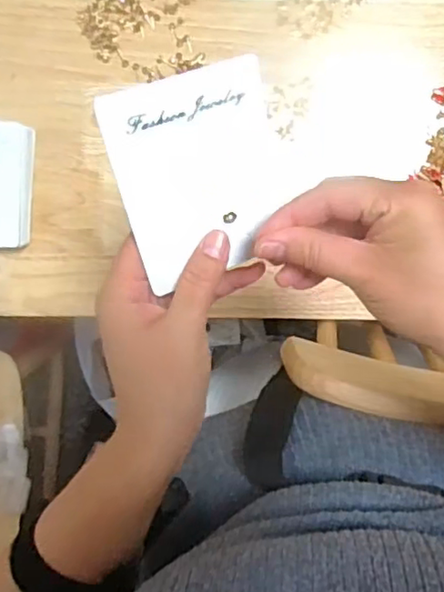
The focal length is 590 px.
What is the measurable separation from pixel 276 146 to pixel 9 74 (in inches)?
9.97

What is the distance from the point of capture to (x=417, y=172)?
53.8 centimetres

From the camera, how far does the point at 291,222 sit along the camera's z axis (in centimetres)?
28.8

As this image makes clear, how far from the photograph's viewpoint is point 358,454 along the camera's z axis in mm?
397

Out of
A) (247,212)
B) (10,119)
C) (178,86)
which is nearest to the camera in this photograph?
(178,86)

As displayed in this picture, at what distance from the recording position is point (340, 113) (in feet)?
1.774

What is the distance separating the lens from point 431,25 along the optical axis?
0.522 m

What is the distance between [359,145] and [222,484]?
32.4cm

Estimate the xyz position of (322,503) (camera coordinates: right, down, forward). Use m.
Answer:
(0.056, 0.111, 0.334)

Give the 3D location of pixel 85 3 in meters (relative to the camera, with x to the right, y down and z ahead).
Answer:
(-0.126, -0.275, 0.539)

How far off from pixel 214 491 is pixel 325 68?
378 mm

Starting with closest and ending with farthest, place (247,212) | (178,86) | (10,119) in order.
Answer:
(178,86)
(247,212)
(10,119)

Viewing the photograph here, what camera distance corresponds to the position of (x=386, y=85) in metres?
0.537

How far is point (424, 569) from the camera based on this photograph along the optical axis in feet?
0.837

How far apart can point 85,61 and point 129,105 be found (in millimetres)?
325

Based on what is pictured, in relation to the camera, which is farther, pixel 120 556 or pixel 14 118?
pixel 14 118

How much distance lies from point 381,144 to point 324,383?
9.72 inches

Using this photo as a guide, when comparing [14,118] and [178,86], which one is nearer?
[178,86]

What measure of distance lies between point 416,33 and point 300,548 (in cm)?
45.8

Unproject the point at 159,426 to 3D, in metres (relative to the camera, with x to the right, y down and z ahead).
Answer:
(-0.030, 0.062, 0.302)

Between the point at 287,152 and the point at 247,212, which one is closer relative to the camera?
the point at 247,212

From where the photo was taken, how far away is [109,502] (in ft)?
1.010

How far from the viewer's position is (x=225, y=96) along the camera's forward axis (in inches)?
10.80
